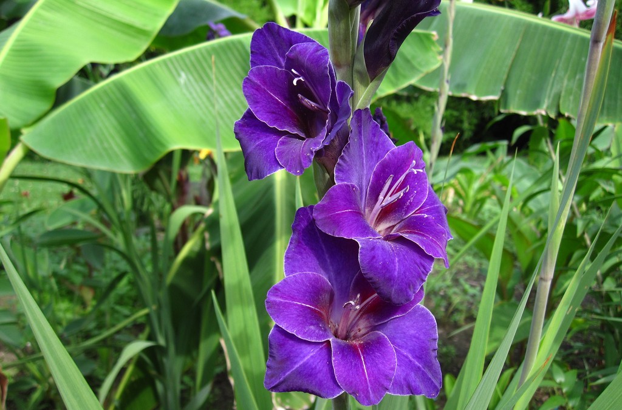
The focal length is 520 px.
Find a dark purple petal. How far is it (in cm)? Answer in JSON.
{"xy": [321, 254], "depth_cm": 30.9}
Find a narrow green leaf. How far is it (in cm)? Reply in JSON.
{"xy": [120, 364], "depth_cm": 57.1}
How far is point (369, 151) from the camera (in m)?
0.316
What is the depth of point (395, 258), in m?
0.284
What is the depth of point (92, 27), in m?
0.746
